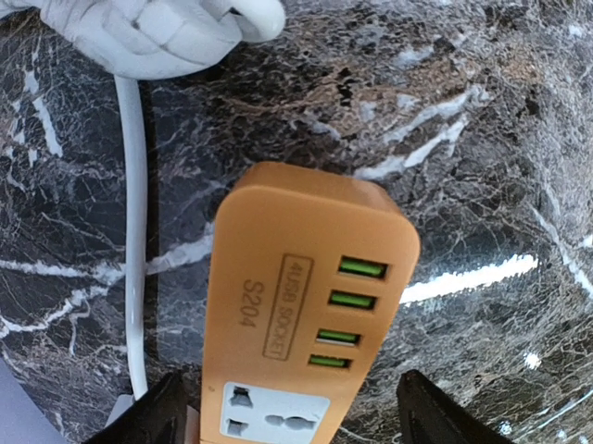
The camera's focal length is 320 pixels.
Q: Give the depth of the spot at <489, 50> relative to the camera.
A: approx. 3.2 inches
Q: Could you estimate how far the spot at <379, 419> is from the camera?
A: approx. 5.5 inches
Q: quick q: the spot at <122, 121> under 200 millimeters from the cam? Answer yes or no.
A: yes
